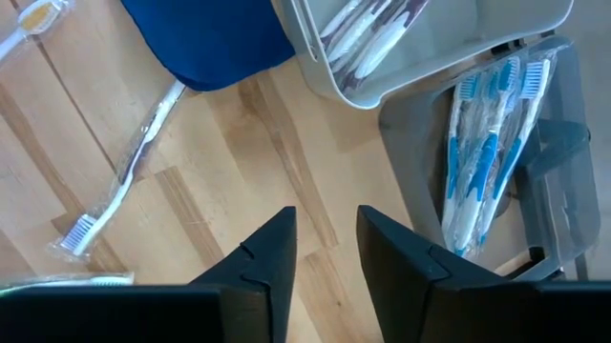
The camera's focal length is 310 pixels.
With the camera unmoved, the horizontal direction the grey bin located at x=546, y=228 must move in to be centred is left.
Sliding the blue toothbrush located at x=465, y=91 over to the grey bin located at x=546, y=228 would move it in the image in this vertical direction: down.
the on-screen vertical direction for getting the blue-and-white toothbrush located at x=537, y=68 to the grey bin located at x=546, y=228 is down
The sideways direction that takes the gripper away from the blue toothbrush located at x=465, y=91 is left.
